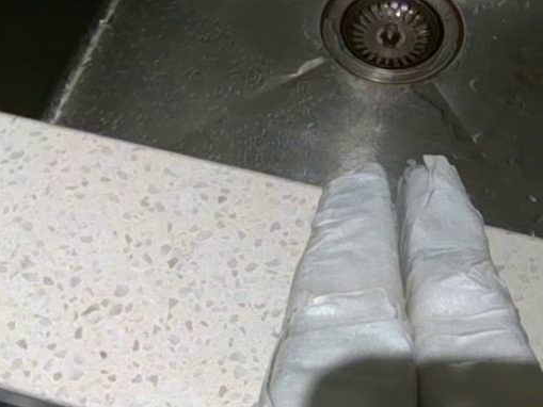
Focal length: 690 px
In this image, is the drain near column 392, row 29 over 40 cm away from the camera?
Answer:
yes
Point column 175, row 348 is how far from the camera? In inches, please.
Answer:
8.9
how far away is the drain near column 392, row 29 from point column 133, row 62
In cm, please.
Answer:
21.9
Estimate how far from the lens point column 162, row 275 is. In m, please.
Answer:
0.241
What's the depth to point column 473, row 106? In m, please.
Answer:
0.536
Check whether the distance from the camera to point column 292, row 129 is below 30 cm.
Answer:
no
